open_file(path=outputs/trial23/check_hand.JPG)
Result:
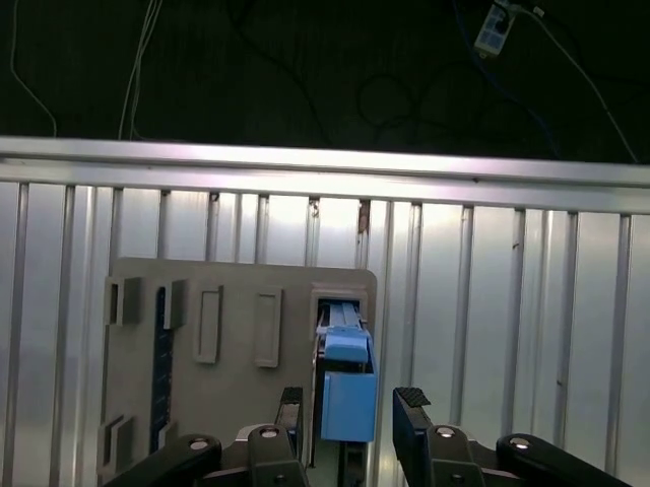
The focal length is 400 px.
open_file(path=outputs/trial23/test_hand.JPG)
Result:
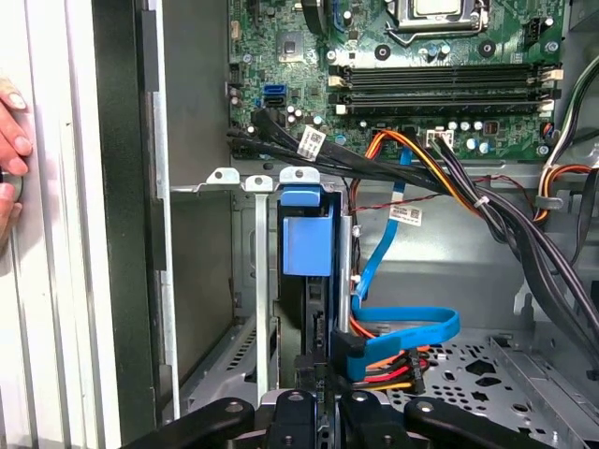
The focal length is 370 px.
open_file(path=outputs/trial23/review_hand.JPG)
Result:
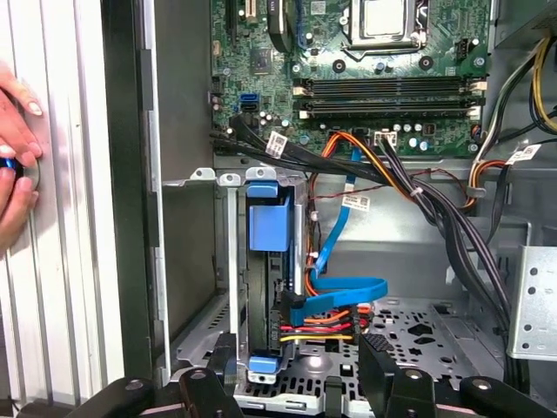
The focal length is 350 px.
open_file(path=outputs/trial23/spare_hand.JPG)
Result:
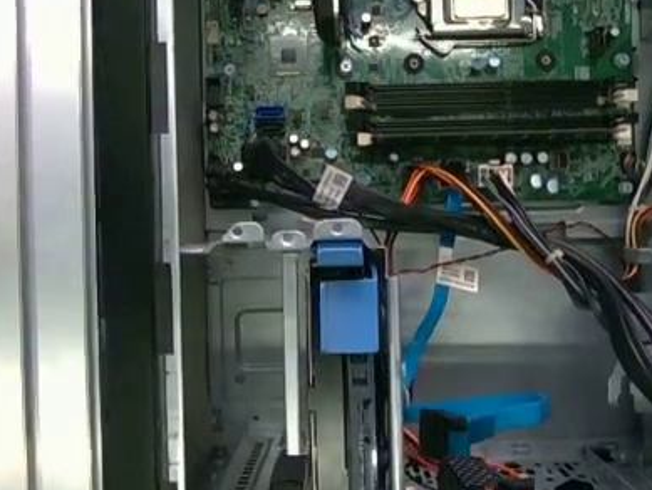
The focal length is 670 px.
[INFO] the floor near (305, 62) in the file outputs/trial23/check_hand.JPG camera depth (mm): 1144
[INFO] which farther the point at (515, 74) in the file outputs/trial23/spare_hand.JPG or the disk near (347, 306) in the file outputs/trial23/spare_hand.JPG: point at (515, 74) in the file outputs/trial23/spare_hand.JPG
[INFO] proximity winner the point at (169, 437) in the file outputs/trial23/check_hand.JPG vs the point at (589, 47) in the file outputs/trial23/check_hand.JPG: point at (169, 437) in the file outputs/trial23/check_hand.JPG
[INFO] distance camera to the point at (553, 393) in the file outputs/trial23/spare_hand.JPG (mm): 397
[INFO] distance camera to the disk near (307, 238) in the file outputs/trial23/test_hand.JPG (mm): 164
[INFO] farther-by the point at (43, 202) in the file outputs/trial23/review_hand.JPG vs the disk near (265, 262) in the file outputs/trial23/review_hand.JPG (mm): 197
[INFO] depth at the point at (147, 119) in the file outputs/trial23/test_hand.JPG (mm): 154
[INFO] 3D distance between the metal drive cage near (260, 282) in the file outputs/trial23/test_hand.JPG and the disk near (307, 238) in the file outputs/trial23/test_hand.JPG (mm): 30
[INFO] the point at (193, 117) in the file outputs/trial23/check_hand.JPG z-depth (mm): 1157
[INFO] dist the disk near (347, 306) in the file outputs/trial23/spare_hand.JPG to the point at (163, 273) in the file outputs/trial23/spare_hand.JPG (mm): 66
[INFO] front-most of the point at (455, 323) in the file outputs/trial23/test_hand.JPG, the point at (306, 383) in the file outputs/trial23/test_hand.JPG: point at (306, 383) in the file outputs/trial23/test_hand.JPG
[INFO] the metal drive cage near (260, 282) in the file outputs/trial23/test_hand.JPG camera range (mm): 172
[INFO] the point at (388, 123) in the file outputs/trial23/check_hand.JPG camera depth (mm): 1130
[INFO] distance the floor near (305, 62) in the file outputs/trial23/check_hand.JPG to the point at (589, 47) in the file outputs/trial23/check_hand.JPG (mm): 796
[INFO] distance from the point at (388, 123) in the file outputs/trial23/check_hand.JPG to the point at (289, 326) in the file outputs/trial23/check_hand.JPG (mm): 946
